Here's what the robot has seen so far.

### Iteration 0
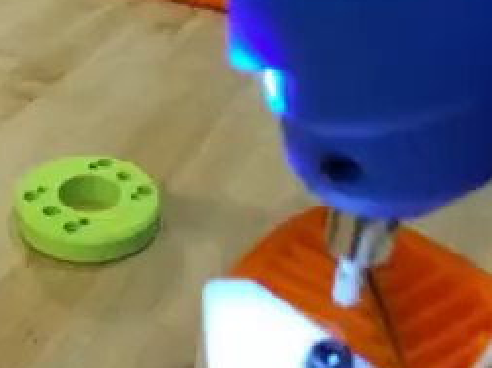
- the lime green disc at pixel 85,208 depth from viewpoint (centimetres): 44

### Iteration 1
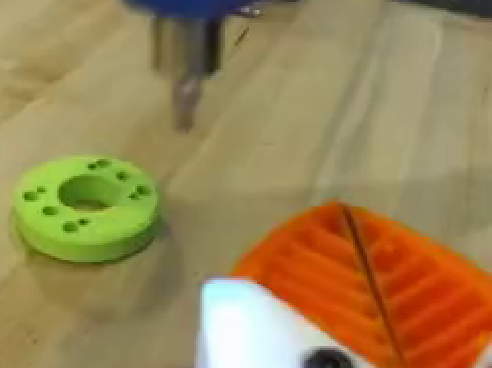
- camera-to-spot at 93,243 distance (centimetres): 40
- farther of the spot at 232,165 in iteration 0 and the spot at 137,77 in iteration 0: spot at 137,77 in iteration 0
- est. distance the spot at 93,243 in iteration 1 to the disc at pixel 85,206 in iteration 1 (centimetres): 5
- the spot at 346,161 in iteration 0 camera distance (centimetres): 11
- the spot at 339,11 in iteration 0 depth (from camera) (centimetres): 9
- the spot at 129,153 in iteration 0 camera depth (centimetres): 50
